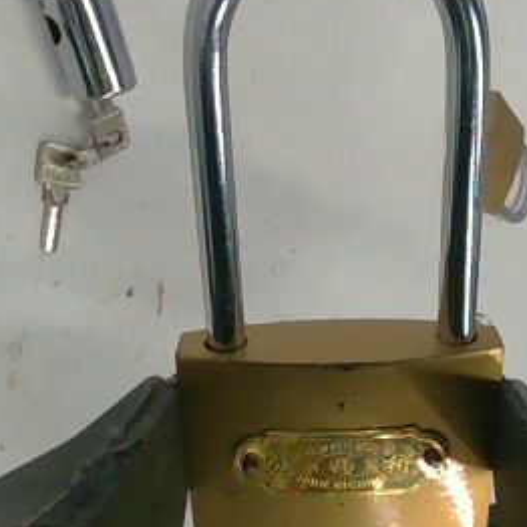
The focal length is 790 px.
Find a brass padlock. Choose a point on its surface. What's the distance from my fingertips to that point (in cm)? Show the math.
Where the fingertips would meet: pixel (345, 397), depth ≈ 14.9 cm
Brass padlock: pixel (336, 435), depth ≈ 13.3 cm
Ahead = object depth - fingertip depth = 13.3 - 14.9 = -1.6 cm
Right of the fingertips ≈ -0.1 cm
Down from the fingertips ≈ 0.4 cm
Total distance = √(ahead² + right² + down²) = √((-1.6)² + (-0.1)² + 0.4²) = 1.7 cm
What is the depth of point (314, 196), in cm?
41.2
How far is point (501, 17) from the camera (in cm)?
52.5
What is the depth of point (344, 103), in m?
0.418
